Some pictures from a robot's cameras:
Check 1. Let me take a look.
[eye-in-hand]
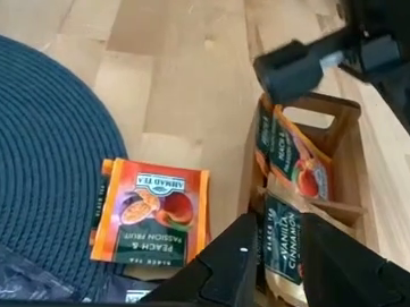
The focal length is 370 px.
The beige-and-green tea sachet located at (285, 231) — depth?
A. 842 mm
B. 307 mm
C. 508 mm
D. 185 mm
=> D.
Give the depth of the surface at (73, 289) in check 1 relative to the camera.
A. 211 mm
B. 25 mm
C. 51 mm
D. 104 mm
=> A.
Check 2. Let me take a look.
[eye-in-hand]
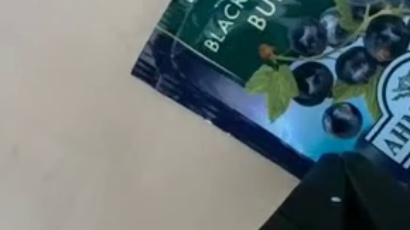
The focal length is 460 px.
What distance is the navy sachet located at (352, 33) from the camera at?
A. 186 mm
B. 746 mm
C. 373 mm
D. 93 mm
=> D.
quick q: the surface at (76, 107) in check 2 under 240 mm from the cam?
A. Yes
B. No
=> A.
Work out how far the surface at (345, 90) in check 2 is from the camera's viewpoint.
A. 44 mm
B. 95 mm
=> B.
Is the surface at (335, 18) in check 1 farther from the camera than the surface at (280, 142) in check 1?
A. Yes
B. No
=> A.
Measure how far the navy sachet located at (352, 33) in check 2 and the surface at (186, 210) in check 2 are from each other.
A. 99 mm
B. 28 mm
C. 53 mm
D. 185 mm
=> C.
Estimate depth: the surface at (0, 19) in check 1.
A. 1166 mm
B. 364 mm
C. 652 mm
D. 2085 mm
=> B.
